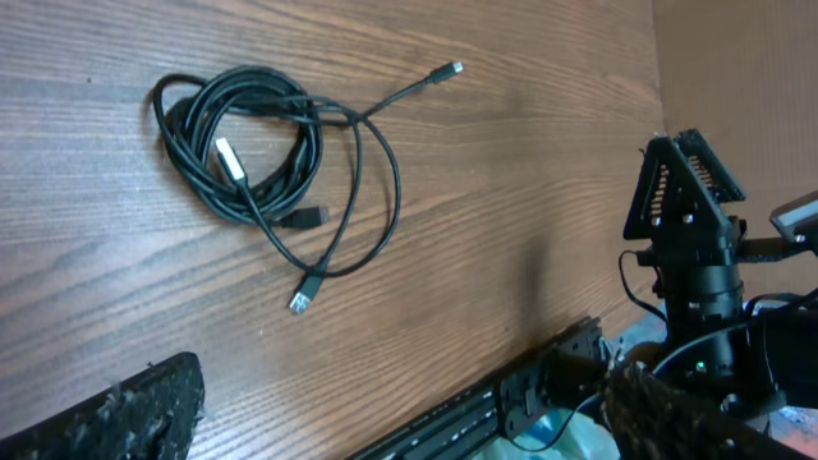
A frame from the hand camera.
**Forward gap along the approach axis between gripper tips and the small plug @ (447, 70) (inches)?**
13.4 in.

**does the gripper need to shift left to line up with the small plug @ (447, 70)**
Nope

